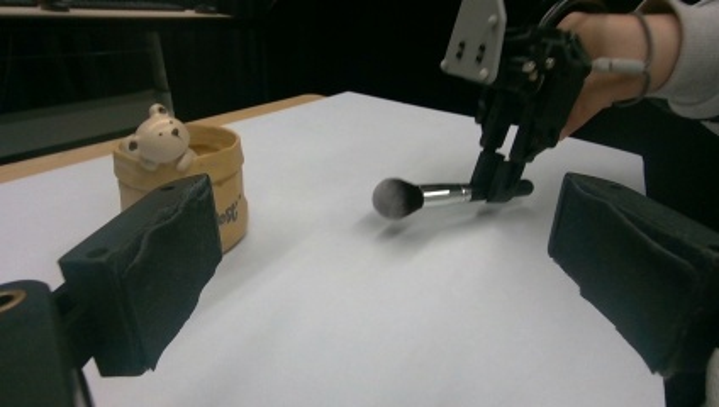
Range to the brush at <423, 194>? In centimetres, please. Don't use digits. Twenty-nine centimetres
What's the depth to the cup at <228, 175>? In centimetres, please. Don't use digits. Twenty-four centimetres
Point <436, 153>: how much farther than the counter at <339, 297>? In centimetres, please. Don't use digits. Twenty-four centimetres
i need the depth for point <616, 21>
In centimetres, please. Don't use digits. Twenty-seven centimetres
